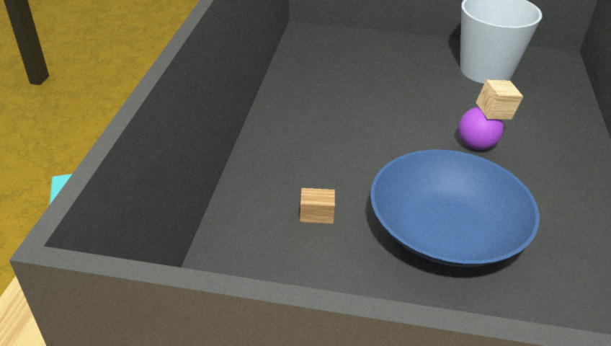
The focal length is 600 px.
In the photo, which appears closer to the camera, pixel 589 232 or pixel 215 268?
pixel 215 268

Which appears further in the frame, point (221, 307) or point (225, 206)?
point (225, 206)

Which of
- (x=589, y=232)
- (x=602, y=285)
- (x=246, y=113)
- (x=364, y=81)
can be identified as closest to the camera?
(x=602, y=285)

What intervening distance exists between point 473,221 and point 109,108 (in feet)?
6.34

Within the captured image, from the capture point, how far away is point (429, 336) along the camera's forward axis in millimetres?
249

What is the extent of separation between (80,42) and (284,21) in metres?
2.07

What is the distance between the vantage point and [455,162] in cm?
55.2

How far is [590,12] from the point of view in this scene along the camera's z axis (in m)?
0.74

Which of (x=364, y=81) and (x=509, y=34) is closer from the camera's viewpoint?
(x=509, y=34)

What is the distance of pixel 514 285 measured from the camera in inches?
18.78

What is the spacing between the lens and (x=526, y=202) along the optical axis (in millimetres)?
509

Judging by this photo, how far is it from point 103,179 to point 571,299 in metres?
0.36

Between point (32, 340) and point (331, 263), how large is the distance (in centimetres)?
22.8

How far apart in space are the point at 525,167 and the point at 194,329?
1.374 ft

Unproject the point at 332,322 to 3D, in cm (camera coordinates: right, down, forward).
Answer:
(1.1, 6.3, 25.4)

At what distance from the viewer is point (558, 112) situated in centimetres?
66.6

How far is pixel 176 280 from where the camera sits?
26.0 centimetres

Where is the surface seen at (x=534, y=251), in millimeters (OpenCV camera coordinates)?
(191, 66, 505)

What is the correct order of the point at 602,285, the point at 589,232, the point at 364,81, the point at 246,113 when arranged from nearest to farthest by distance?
the point at 602,285, the point at 589,232, the point at 246,113, the point at 364,81

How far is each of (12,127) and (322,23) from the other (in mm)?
1683

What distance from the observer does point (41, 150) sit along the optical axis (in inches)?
79.93

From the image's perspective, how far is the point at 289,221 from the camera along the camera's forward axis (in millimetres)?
525

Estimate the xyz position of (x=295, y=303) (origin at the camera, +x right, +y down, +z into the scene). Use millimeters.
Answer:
(-4, 55, 252)
